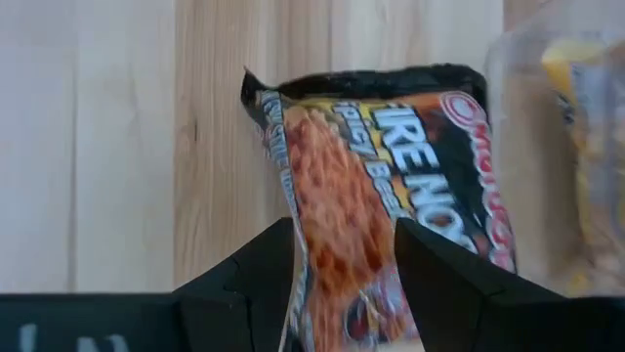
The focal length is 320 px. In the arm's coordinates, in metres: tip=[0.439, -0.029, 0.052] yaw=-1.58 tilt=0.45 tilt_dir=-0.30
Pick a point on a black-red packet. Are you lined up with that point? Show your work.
Black-red packet: pixel (392, 196)
Where the gripper would land: (343, 229)
Error right in the image ≈ 0.020 m
Error up in the image ≈ 0.012 m
Image right, in the arm's axes = (cos(yaw), sin(yaw)) = (cos(-1.58), sin(-1.58)) = (-0.009, -1.000)
Image up, in the arm's axes = (-sin(yaw), cos(yaw)) = (1.000, -0.009)
Move = error right × image right + error up × image up = 0.020 × (-0.009, -1.000) + 0.012 × (1.000, -0.009) = (0.012, -0.020) m
Target = tip + move = (0.439, -0.029) + (0.012, -0.020) = (0.451, -0.049) m
Distance to move = √(0.012² + (-0.020)²) = 0.023 m
Lined up (within 0.02 m)? 0.023 ≥ 0.02, so no
